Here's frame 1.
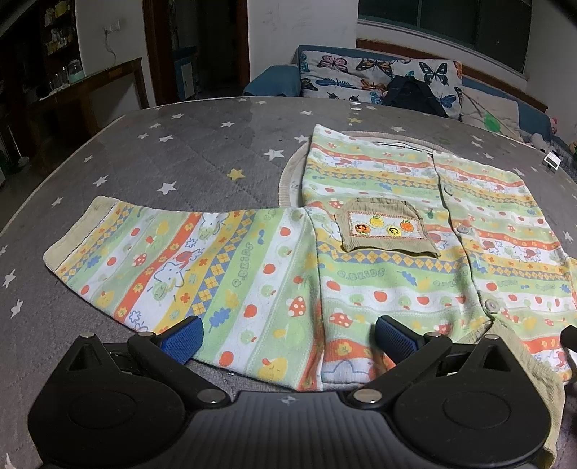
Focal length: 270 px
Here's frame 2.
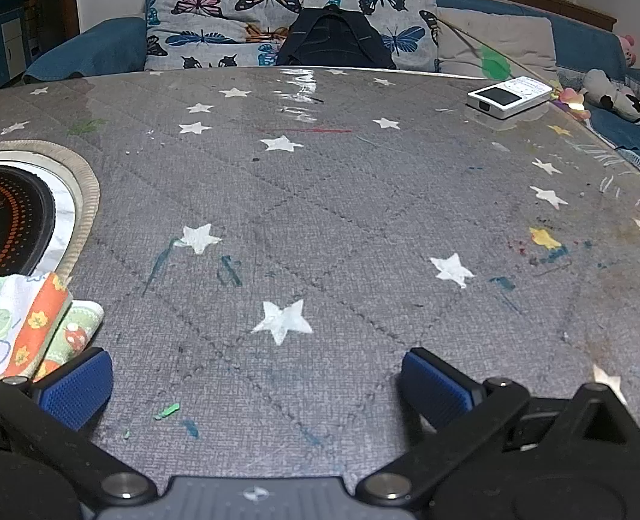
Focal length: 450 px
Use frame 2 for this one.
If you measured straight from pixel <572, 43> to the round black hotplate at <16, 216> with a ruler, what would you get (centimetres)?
about 222.7 cm
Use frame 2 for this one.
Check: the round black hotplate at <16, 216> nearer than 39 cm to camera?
yes
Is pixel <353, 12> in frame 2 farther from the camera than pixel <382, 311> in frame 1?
yes
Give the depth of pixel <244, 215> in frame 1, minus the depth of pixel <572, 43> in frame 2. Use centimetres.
-145.7 cm
